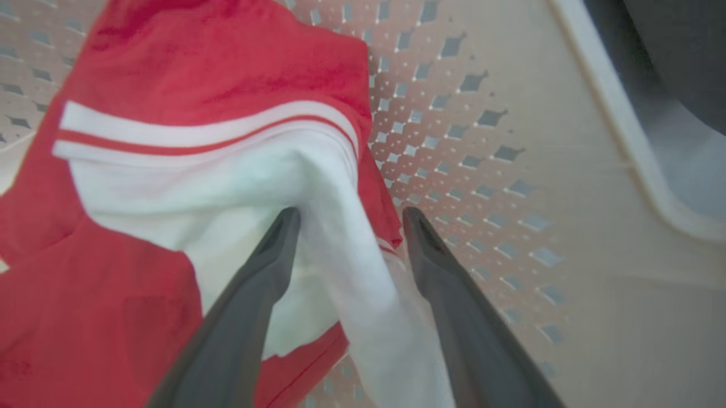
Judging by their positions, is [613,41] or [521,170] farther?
[613,41]

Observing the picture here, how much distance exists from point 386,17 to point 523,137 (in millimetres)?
60

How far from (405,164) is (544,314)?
0.263 feet

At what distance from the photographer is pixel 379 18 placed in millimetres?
94

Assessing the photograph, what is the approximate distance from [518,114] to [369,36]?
62mm

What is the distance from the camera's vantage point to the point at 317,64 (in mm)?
106

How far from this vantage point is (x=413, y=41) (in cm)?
9.0

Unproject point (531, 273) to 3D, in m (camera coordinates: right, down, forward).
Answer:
(0.058, 0.027, 0.094)

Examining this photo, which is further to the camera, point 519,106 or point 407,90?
point 407,90

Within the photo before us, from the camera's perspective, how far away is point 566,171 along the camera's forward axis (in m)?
0.075

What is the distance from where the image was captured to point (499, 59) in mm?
72

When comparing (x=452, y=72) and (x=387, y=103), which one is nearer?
(x=452, y=72)

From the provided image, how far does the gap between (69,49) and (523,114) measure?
0.534 feet

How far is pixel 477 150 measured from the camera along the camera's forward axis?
94mm

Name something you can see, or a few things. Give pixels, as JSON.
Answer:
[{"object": "clothing", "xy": [215, 73]}]

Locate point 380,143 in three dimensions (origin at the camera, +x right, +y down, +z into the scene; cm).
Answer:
(0.9, -2.7, 13.9)

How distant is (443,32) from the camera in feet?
0.262

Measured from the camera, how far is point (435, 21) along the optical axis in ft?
0.260
